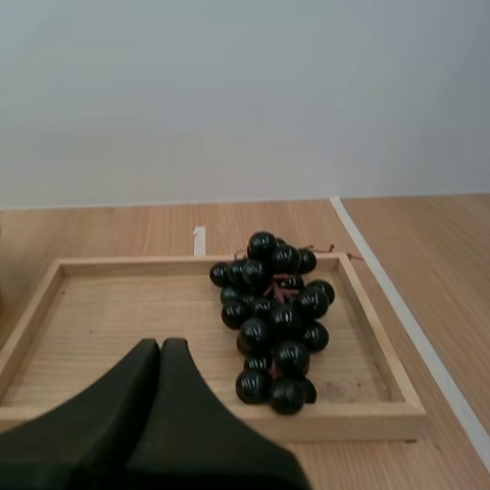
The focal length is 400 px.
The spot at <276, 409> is 3 centimetres above the table.
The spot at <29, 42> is 19 centimetres above the table.
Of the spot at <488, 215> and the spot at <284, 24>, the spot at <488, 215> is lower.
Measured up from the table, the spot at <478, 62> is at 15 centimetres.
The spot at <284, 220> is 0 centimetres above the table.
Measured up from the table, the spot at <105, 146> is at 8 centimetres.
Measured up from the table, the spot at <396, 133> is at 8 centimetres.
